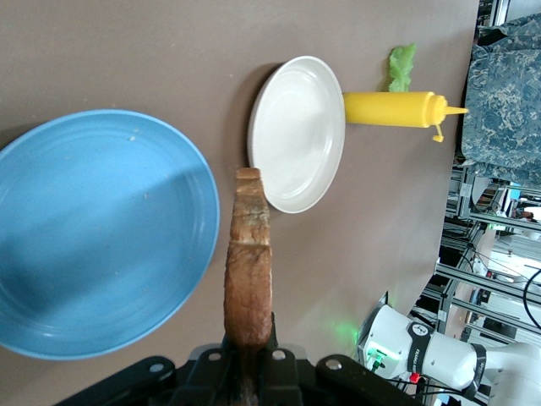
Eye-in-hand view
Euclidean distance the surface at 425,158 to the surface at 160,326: 917 millimeters.
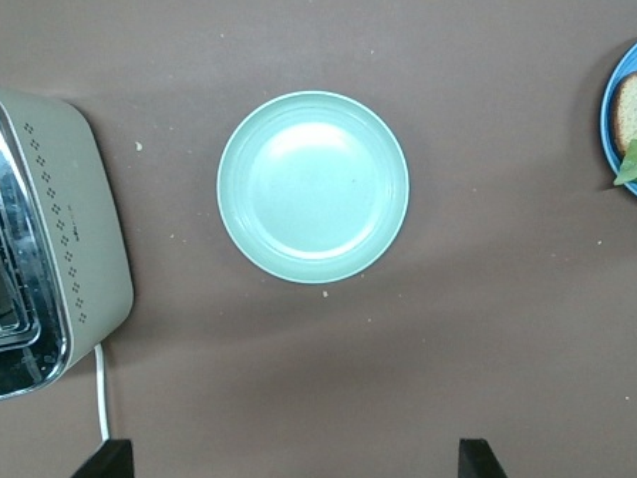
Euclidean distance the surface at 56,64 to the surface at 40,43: 26 millimeters.
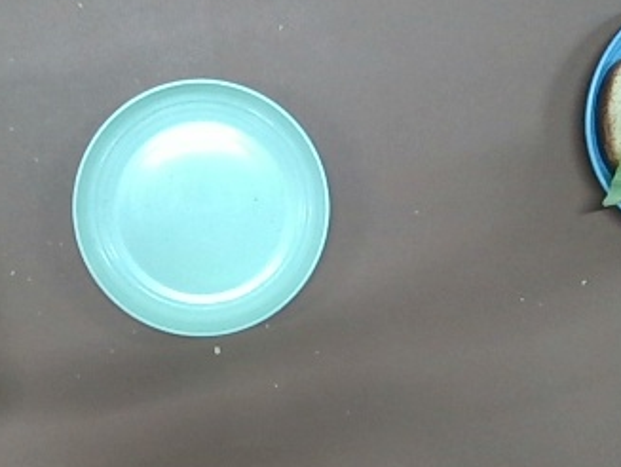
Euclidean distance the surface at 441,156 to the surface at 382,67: 86 millimeters.
